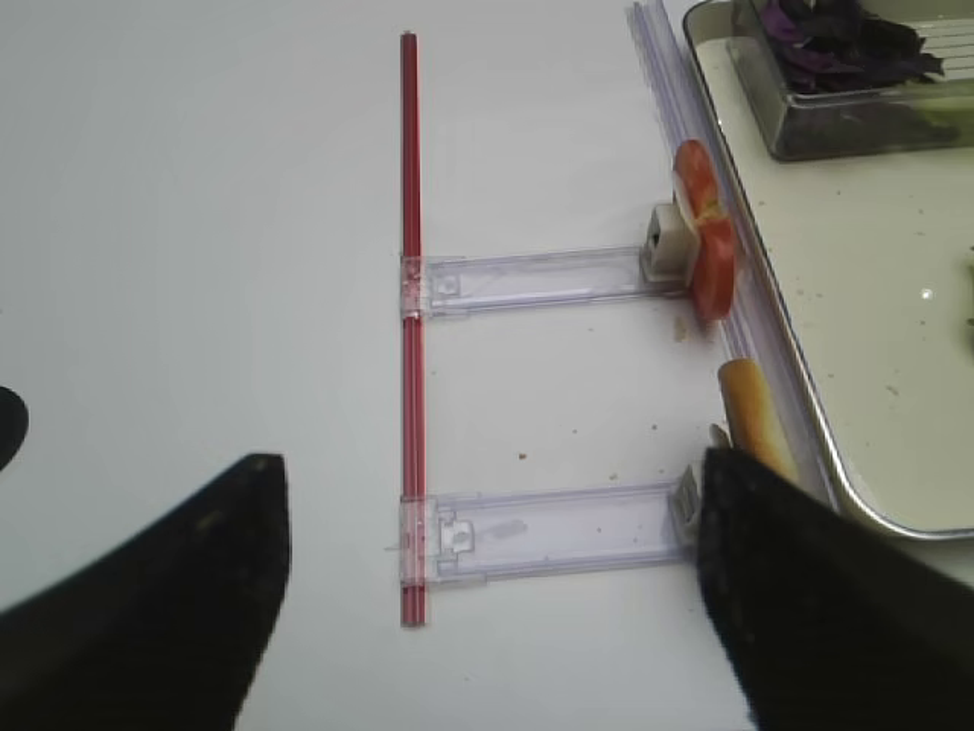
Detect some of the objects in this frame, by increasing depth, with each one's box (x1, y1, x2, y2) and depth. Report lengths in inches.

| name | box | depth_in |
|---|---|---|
| clear plastic strip | [400, 483, 685, 586] | 13.0 |
| red tomato slice | [691, 216, 737, 323] | 13.5 |
| red rod | [400, 32, 426, 627] | 14.0 |
| red tomato slice | [674, 140, 720, 219] | 14.4 |
| clear plastic strip | [629, 0, 837, 507] | 15.1 |
| white tray | [685, 3, 974, 538] | 15.9 |
| clear plastic strip | [402, 247, 685, 317] | 16.1 |
| clear plastic container | [730, 0, 974, 161] | 16.8 |
| purple leafy vegetable | [761, 0, 944, 94] | 18.0 |

